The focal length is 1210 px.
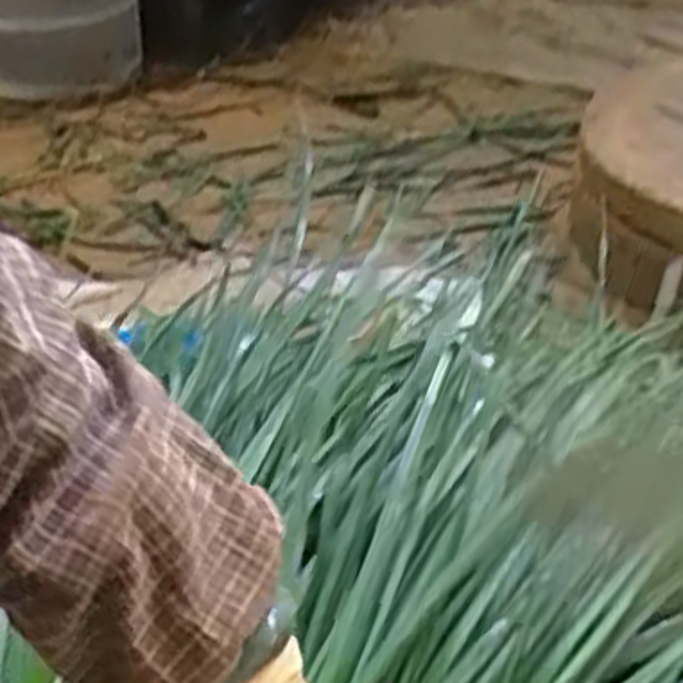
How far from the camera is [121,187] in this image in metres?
1.452

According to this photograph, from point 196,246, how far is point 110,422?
0.890m

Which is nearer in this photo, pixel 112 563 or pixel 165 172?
pixel 112 563

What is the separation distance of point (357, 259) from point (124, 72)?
64.5 cm

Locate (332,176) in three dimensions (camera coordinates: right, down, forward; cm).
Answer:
(-1.1, -19.7, 148.1)

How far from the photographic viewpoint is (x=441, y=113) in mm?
1596

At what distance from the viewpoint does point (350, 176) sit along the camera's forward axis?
1414mm

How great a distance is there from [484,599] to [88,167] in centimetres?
107.6

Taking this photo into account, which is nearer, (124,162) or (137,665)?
(137,665)

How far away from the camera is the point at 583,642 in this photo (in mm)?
609

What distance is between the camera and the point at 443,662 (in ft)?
1.928

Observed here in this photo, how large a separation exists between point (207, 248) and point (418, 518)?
714 millimetres

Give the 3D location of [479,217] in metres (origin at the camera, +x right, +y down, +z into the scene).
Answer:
(0.151, -0.134, 1.340)

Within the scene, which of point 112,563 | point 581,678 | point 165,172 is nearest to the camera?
point 112,563

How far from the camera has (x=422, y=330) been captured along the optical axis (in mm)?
820

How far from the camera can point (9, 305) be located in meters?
0.399

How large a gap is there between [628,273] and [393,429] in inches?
19.37

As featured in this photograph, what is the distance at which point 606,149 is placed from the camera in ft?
4.094

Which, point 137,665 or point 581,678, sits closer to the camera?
point 137,665

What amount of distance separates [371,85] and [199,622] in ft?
4.320

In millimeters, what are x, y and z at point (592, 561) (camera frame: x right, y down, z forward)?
(132, 116, 632)

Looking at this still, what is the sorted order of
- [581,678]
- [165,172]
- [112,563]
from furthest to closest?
[165,172] → [581,678] → [112,563]

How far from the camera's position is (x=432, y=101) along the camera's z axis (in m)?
1.616
